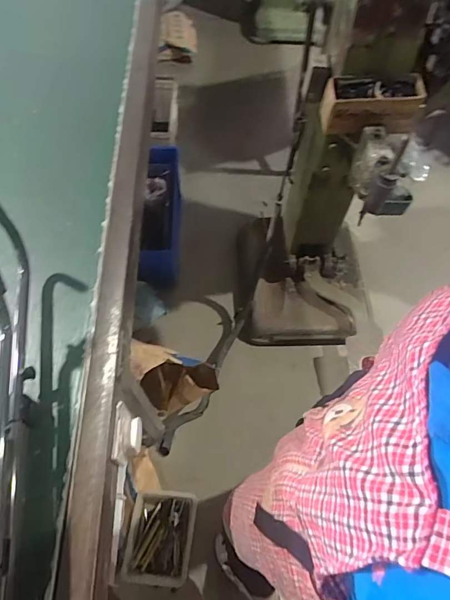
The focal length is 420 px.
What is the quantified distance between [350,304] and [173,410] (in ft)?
2.42

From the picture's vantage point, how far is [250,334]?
152.6cm

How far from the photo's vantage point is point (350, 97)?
93.8 cm

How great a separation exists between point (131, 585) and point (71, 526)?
73.7 cm

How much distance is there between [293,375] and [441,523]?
4.245 feet

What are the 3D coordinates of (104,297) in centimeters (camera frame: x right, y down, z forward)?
(-21.1, -0.4, 74.1)

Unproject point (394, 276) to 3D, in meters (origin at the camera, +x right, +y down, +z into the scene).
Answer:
(0.754, -0.102, 1.879)

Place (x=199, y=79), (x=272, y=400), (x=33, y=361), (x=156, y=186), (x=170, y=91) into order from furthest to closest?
1. (x=199, y=79)
2. (x=170, y=91)
3. (x=156, y=186)
4. (x=272, y=400)
5. (x=33, y=361)

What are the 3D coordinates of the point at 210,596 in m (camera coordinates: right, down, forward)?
(-0.041, 0.830, 1.182)

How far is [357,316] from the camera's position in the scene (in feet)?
4.88

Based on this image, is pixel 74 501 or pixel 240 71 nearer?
pixel 74 501

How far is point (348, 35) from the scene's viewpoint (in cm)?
86.8

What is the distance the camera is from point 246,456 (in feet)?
4.38

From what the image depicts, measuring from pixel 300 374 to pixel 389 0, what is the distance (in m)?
1.08

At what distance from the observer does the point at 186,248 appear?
68.66 inches

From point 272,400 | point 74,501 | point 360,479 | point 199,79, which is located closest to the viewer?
point 360,479

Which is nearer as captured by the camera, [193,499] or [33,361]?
[33,361]

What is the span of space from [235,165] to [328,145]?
3.317 feet

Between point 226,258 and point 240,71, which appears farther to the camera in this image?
point 240,71

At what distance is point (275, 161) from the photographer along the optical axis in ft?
6.49

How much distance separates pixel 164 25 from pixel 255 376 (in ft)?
6.42

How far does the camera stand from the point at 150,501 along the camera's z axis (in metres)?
1.28

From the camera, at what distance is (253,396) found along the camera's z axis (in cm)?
141.7
